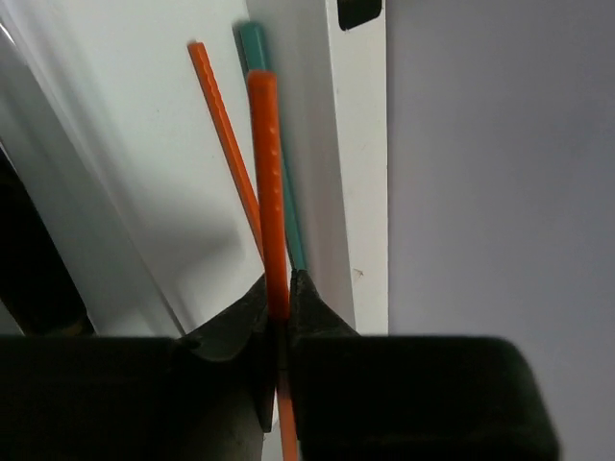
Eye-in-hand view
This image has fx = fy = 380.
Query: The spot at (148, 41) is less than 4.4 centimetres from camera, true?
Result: Nope.
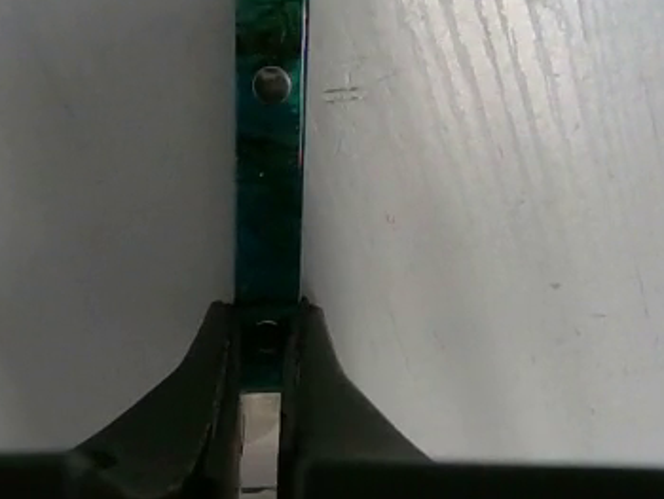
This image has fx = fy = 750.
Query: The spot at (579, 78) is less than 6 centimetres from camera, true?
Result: Nope.
